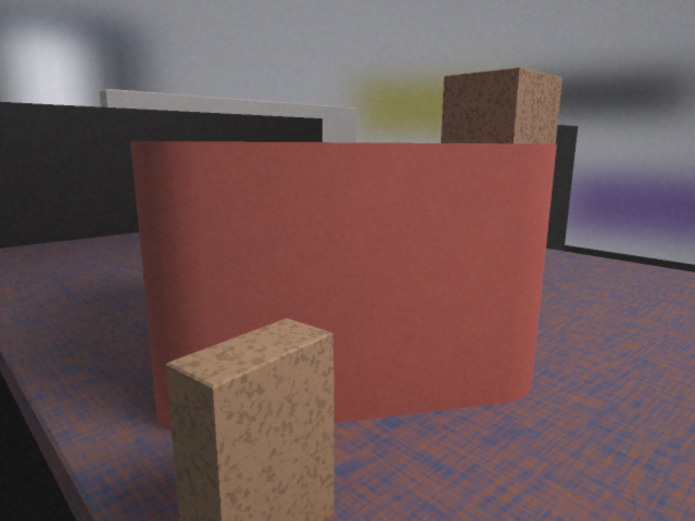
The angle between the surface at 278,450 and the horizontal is 90 deg.
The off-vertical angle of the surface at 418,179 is 0 deg.
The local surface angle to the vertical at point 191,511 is 0 deg.
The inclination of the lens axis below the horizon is 13 deg.
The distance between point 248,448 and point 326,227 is 5 inches.
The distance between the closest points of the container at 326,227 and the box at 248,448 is 2 inches.
